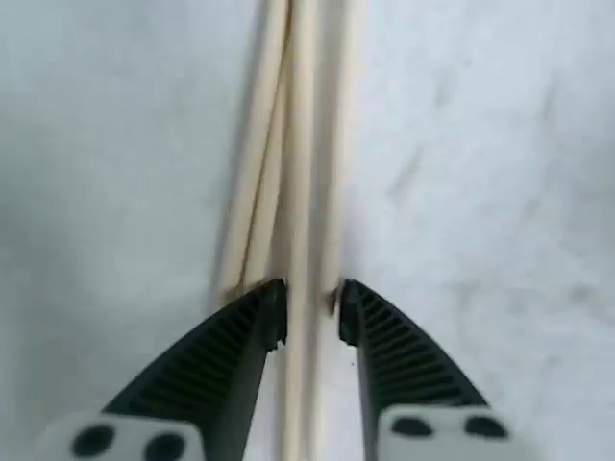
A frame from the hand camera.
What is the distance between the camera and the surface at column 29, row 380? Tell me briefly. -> Approximately 16.7 centimeters.
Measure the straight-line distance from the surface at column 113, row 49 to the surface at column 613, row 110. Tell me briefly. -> My estimate is 14.4 centimeters.
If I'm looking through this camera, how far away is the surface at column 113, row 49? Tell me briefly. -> 13.2 centimeters.
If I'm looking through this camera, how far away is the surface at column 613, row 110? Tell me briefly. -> Maybe 12.0 centimeters.
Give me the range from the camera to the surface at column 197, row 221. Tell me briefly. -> It's roughly 14.4 centimeters from the lens.
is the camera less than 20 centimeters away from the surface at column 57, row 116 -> Yes
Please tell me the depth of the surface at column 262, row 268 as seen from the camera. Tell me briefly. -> Somewhere near 13.9 centimeters.
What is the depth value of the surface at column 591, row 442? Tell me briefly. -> Around 14.8 centimeters.
